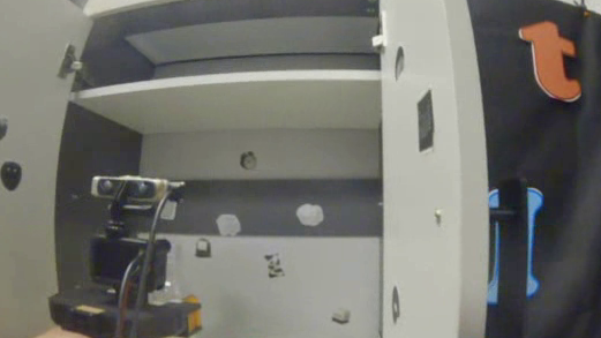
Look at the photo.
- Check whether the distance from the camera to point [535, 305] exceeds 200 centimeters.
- no
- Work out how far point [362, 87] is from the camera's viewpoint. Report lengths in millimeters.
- approx. 490 millimeters
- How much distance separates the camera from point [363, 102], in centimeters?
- approx. 55.3 centimeters
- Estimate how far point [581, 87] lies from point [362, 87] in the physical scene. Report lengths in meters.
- approx. 0.752 meters
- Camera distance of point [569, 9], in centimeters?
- approx. 85.4 centimeters
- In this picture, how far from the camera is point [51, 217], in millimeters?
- approx. 449 millimeters
